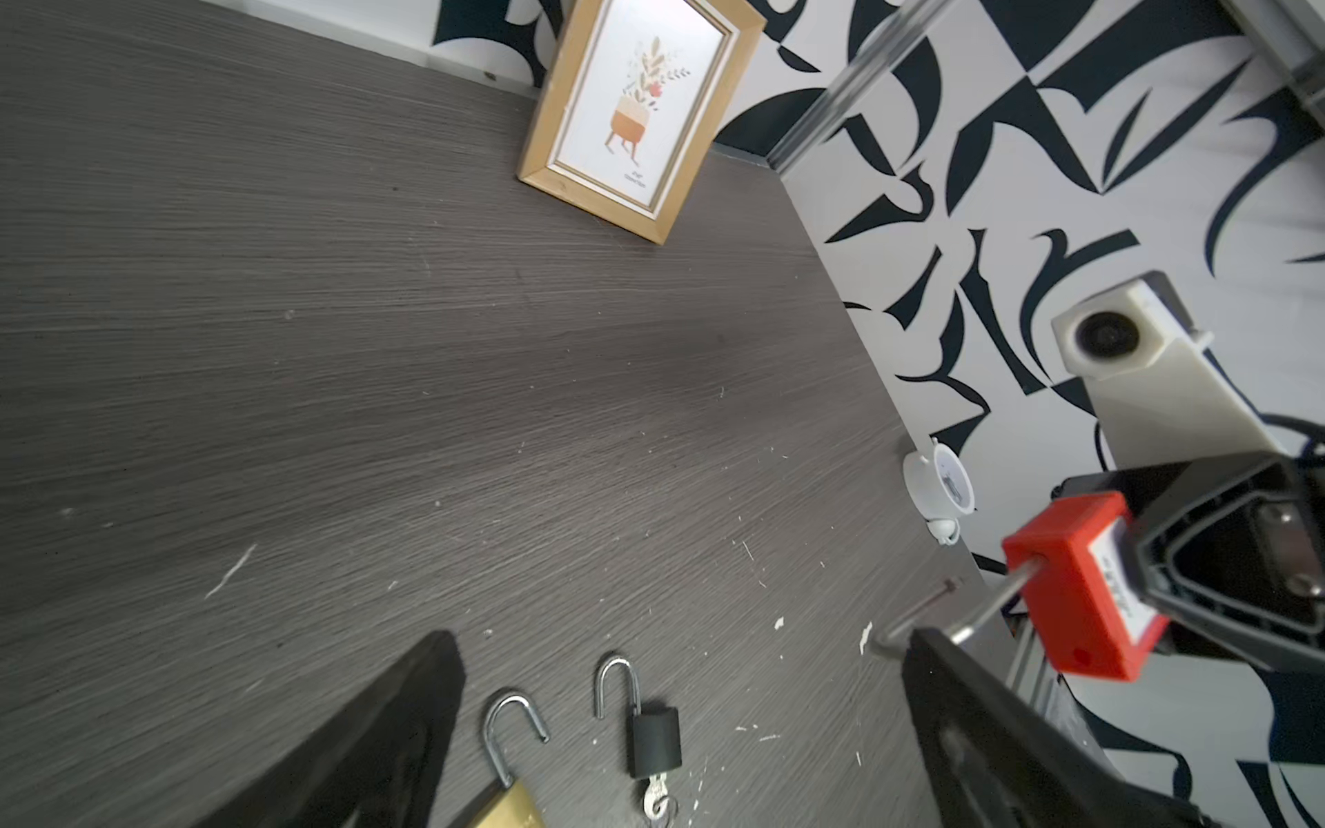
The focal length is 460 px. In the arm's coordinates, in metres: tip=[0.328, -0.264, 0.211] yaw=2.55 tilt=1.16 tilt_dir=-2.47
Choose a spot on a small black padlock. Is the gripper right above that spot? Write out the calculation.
Small black padlock: at (651, 728)
Where the gripper would land: (444, 703)
Gap right in the picture ≈ 0.113 m
Gap up in the picture ≈ -0.010 m
Picture right, in the arm's axes = (cos(yaw), sin(yaw)) = (cos(2.55), sin(2.55)) = (-0.830, 0.558)
Picture up, in the arm's axes = (-sin(yaw), cos(yaw)) = (-0.558, -0.830)
Move = gap right × picture right + gap up × picture up = 0.113 × (-0.830, 0.558) + (-0.010) × (-0.558, -0.830) = (-0.088, 0.071) m
Goal = tip + move = (0.328, -0.264) + (-0.088, 0.071) = (0.240, -0.193) m
Length of the move = √((-0.088)² + 0.071²) = 0.113 m
Lined up (within 0.02 m)? 0.113 ≥ 0.02, so no
